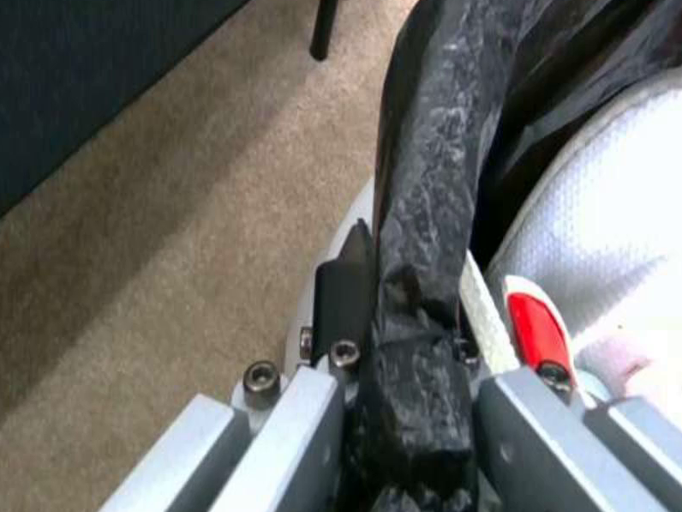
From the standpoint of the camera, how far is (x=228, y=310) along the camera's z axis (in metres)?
0.421

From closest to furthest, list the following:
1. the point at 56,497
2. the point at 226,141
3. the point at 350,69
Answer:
the point at 56,497 → the point at 226,141 → the point at 350,69

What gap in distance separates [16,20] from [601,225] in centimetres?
26.5

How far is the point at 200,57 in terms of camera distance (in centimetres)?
52.2

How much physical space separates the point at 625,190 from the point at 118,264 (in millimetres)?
409

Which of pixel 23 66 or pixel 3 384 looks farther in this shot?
pixel 3 384

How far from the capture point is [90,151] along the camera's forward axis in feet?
1.431

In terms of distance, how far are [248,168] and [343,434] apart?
1.378 ft

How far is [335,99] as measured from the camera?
55.9cm

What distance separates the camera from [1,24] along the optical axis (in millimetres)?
171

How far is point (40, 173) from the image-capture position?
231 mm

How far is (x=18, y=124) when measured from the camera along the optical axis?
0.201 m

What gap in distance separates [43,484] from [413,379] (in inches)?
14.72

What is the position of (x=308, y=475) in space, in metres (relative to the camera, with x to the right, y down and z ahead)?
(-0.006, 0.029, 0.075)

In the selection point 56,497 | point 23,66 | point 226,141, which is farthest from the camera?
point 226,141

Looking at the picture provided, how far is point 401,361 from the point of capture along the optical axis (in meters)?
0.083

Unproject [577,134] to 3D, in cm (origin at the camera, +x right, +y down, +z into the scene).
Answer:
(10.6, -4.1, 18.8)

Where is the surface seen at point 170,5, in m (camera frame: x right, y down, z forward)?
(-0.102, -0.112, 0.248)

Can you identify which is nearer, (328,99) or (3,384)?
(3,384)

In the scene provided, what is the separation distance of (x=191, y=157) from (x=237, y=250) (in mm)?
100

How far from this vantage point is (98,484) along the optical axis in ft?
1.117

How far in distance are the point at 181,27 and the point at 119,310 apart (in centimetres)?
22.0

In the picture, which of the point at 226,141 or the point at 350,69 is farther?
the point at 350,69
